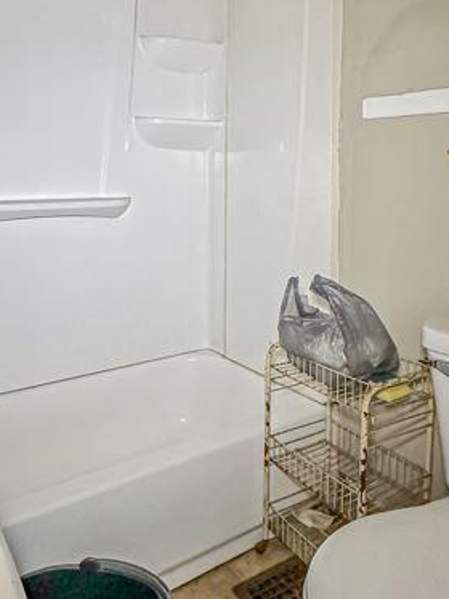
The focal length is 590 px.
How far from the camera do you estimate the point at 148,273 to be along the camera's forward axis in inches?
93.3

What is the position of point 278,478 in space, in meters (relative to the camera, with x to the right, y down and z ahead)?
(0.16, 0.54, 1.97)

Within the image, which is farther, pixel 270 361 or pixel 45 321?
pixel 45 321

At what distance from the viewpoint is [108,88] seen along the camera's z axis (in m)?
2.10

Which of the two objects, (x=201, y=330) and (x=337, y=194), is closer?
(x=337, y=194)

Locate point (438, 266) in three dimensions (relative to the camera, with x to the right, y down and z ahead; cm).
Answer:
(59, -11, 165)

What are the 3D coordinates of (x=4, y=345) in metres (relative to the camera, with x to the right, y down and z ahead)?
(-0.77, 0.14, 2.08)

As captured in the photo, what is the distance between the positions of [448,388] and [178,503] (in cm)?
80

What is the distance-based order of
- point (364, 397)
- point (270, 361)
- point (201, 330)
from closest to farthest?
point (364, 397)
point (270, 361)
point (201, 330)

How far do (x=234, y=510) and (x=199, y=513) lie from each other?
0.13m

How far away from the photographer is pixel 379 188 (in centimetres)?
177

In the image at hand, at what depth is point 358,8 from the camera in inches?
67.8

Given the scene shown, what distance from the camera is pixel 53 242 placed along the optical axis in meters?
2.13

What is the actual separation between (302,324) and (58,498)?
757 mm

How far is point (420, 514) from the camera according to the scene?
4.49 ft

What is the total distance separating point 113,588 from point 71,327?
96cm

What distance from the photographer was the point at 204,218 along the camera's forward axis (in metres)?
2.47

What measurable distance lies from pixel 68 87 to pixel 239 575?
5.52 feet

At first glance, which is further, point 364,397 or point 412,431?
point 412,431

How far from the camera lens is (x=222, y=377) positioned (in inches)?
94.4

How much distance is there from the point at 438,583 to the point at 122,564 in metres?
0.71

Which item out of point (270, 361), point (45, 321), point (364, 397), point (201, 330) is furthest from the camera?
point (201, 330)

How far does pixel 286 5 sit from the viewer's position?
6.33 feet
